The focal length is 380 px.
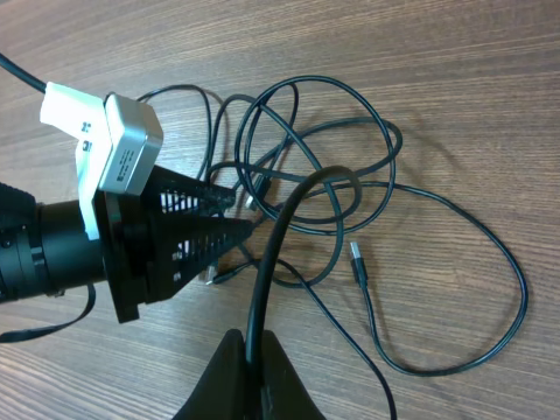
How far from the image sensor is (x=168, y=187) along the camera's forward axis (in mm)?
255

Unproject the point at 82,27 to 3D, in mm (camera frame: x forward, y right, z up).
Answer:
(473, -259, 239)

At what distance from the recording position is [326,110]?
1.036 feet

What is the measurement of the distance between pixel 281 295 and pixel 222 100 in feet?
0.625

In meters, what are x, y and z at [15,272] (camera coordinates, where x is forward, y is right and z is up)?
(0.201, -0.149, -0.035)

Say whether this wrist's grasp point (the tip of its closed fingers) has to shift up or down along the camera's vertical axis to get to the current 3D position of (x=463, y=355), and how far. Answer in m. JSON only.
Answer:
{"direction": "down", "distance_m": 0.058}

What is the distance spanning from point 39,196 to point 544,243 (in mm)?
505

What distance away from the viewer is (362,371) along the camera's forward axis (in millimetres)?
269

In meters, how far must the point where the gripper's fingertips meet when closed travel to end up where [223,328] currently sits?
0.234

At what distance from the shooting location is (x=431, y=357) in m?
0.254

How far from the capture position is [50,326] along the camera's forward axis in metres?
0.399

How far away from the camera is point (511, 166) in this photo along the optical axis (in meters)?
0.257

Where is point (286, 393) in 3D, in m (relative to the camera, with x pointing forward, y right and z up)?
(0.062, 0.001, -0.030)

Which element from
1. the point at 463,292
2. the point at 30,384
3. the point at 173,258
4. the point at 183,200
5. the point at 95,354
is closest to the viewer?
the point at 173,258

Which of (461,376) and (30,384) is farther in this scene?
(30,384)

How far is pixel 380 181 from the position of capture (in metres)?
0.288

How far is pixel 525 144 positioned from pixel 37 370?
0.499m

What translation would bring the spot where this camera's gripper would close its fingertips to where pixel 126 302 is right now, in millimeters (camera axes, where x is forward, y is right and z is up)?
(126, -85, -21)

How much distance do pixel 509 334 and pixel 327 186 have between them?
149mm

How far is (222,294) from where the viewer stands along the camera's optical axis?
1.057 feet

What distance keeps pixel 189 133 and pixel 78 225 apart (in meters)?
0.178

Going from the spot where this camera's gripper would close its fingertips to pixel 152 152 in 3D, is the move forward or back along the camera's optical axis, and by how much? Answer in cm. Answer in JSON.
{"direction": "forward", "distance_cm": 9.9}

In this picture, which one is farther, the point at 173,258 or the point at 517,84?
the point at 517,84

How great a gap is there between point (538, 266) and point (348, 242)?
0.384 feet

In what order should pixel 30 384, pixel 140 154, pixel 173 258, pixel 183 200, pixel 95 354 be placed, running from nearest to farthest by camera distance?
1. pixel 140 154
2. pixel 173 258
3. pixel 183 200
4. pixel 95 354
5. pixel 30 384

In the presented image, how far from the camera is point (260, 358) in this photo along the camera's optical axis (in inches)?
3.01

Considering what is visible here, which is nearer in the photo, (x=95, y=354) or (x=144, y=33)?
(x=95, y=354)
